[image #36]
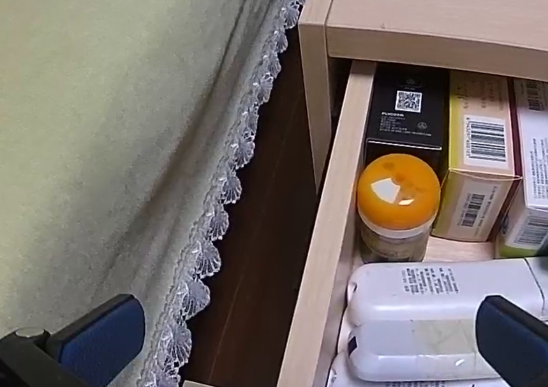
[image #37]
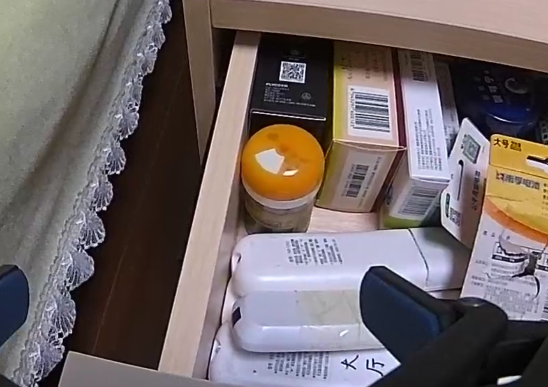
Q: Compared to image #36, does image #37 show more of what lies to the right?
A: yes
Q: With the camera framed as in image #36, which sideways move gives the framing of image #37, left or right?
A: right
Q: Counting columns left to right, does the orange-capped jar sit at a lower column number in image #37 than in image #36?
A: yes
